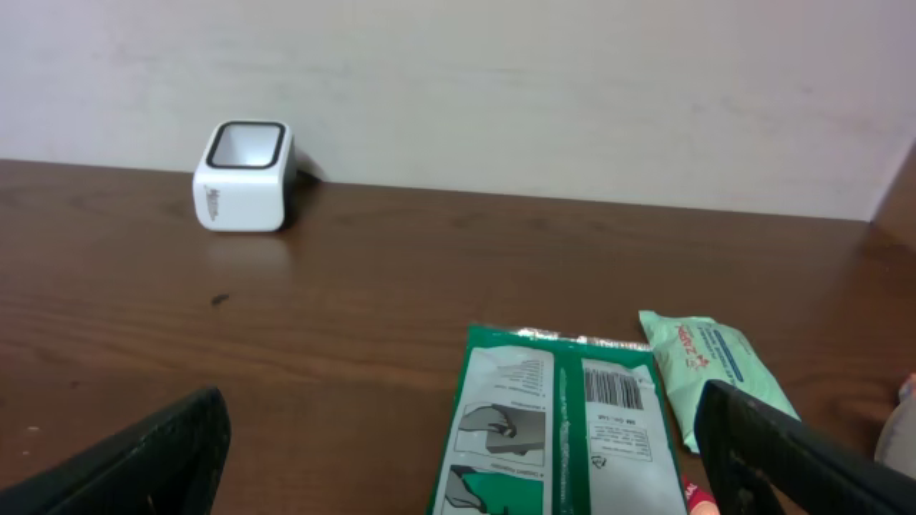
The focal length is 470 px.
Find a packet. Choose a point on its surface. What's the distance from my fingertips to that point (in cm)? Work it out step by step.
Where the fingertips would meet: pixel (452, 425), depth: about 9.5 cm
Packet: pixel (558, 442), depth: about 27.0 cm
Ahead = object depth - fingertip depth = 27.0 - 9.5 = 17.5 cm
Right of the fingertips: about 6.2 cm
Down from the fingertips: about 7.5 cm
Distance = sqrt(ahead^2 + right^2 + down^2) = sqrt(17.5^2 + 6.2^2 + 7.5^2) = 20.0 cm
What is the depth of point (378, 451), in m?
0.278
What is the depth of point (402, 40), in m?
0.533
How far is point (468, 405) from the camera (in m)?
0.294
